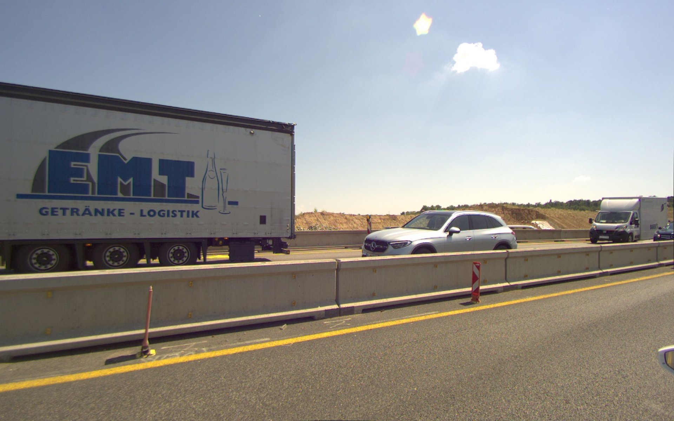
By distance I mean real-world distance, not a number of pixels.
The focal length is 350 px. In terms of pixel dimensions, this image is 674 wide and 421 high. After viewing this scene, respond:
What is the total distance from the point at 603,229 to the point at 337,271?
23746mm

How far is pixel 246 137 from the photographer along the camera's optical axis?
9199mm

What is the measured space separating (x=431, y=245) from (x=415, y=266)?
248 cm

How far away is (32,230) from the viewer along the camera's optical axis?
7.23m

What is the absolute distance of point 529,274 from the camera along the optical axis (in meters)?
7.68

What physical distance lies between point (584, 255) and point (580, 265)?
0.28 meters

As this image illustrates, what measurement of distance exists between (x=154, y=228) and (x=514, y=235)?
9.46 metres

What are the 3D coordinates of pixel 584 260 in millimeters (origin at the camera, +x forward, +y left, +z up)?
(8932, -6322, -1171)

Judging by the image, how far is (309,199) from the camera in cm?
996

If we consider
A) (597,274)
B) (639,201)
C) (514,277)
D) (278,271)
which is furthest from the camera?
(639,201)

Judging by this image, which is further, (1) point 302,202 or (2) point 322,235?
(2) point 322,235

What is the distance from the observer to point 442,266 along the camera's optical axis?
247 inches

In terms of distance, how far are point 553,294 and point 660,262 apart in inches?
322

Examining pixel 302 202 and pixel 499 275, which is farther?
pixel 302 202

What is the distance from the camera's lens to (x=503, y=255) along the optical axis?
7141 millimetres

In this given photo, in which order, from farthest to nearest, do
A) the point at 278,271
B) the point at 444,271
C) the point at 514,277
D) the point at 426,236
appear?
the point at 426,236, the point at 514,277, the point at 444,271, the point at 278,271

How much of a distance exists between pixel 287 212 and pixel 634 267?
1047cm

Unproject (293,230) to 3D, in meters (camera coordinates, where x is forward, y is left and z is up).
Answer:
(9.80, 1.29, -0.47)

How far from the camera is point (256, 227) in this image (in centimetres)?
931

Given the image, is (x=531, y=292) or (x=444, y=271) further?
(x=531, y=292)

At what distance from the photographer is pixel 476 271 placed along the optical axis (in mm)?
6081

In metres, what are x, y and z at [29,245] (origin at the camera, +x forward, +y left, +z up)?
(7.34, 6.59, -0.67)

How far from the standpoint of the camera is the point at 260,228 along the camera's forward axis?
30.7 ft
